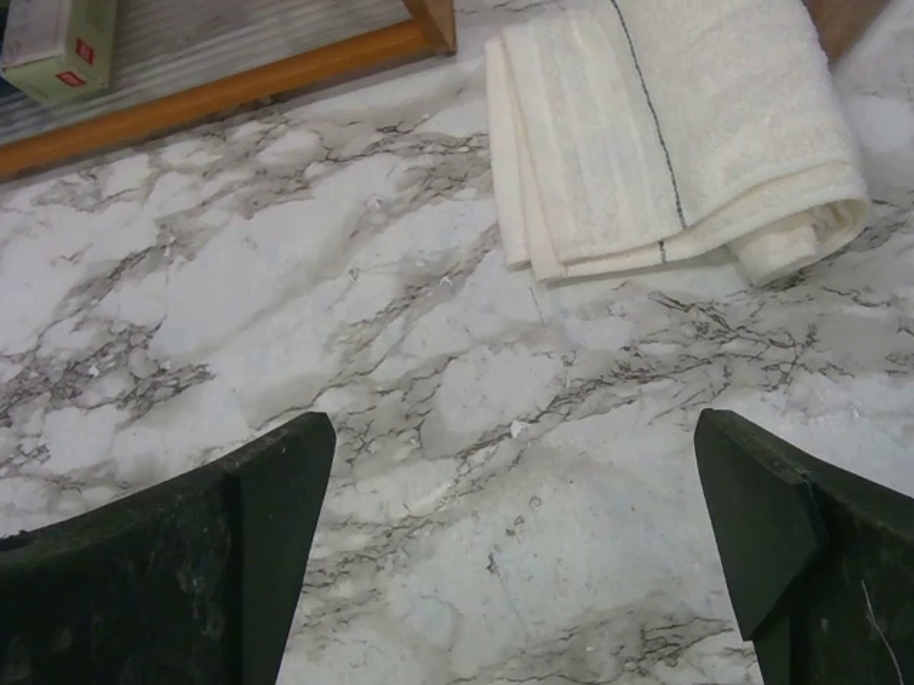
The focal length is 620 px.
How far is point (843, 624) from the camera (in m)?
0.080
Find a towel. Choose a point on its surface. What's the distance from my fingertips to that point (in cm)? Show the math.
Where the fingertips would meet: pixel (514, 423), depth ≈ 14.9 cm
Towel: pixel (674, 150), depth ≈ 30.5 cm
Forward = object depth - fingertip depth = 30.5 - 14.9 = 15.6 cm
Right of the fingertips ≈ 7.2 cm
Down from the fingertips ≈ -11.5 cm
Distance = sqrt(forward^2 + right^2 + down^2) = sqrt(15.6^2 + 7.2^2 + (-11.5)^2) = 20.7 cm
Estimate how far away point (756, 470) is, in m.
0.111
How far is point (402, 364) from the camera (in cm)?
33.2
